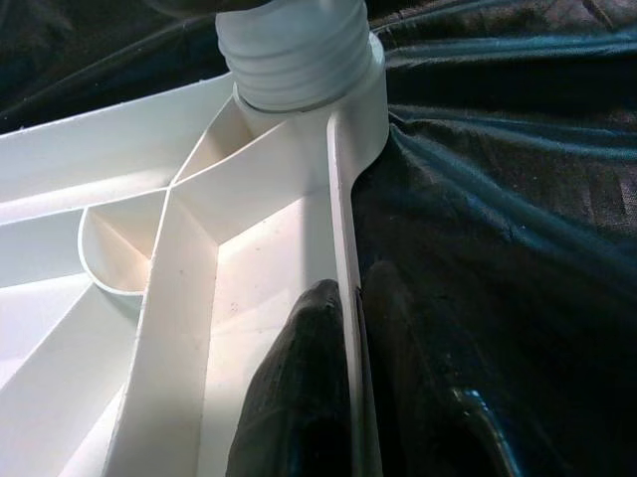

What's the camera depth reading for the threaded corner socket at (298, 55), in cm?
11.1 centimetres
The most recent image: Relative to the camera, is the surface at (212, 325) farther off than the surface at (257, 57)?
yep
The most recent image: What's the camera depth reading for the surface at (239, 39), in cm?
11.0 centimetres
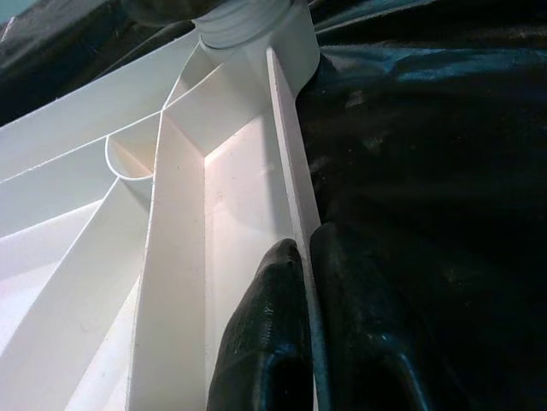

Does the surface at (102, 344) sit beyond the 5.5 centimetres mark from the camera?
yep
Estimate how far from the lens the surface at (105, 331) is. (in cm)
12.1 centimetres
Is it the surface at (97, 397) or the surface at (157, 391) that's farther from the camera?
the surface at (97, 397)
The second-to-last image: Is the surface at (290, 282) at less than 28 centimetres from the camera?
yep
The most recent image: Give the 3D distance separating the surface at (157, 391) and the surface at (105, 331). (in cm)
5.8 centimetres
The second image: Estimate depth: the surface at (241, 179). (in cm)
13.7 centimetres
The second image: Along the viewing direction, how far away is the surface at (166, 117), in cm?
15.1 centimetres
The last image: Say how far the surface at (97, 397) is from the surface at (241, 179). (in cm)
8.7 centimetres
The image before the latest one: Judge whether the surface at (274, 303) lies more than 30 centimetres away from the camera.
nope
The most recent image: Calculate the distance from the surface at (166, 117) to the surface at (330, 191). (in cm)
8.4 centimetres
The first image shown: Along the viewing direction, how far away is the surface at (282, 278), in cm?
13.6 centimetres
